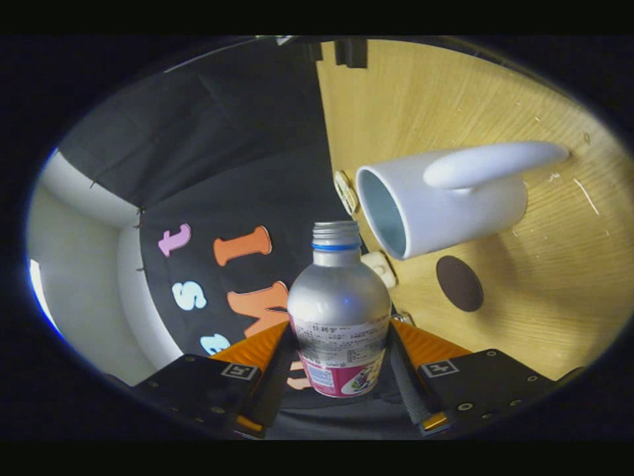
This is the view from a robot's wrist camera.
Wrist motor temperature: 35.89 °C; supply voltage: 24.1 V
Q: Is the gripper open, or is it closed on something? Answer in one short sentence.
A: The gripper is closed on a bottle.
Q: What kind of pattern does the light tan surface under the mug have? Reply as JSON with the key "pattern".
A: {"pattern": "wood grain"}
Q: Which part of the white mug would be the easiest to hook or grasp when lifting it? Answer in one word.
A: Handle
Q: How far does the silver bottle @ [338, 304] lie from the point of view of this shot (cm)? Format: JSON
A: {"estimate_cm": 10.0}
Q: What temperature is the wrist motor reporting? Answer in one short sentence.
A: The wrist motor is at 35.89 °C.
